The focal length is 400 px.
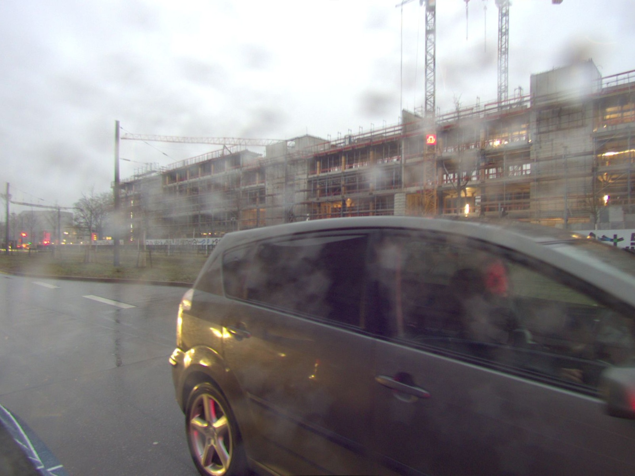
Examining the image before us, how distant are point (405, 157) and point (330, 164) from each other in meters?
19.1

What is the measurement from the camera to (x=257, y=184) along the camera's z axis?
75.6 meters

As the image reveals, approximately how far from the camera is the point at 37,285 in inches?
570

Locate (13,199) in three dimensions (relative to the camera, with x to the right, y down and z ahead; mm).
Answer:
(-41569, -5093, 56380)

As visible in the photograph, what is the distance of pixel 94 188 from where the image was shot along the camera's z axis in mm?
31246

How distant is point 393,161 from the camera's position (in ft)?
186

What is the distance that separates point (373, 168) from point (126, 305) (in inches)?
1952

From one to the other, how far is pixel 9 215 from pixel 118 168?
40.1 m

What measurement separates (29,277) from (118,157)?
497 inches

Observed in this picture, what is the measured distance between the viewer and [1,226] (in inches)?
2348

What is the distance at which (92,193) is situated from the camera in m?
31.2

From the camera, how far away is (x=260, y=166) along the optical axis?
7246cm

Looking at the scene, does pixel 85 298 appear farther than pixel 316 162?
No

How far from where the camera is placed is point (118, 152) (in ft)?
91.7

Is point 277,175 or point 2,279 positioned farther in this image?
point 277,175

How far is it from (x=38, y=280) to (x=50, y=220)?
1005 inches

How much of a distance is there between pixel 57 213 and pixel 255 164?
41.7 meters

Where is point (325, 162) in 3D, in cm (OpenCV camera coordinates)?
(148, -1239, 6632)

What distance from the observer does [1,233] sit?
59578mm

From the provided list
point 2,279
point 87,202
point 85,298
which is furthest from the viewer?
point 87,202

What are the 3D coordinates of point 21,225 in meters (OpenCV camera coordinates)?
(-38.20, -1.56, 53.16)

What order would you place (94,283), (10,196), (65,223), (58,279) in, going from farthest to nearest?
(10,196)
(65,223)
(58,279)
(94,283)

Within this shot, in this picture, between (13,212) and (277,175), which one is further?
(277,175)
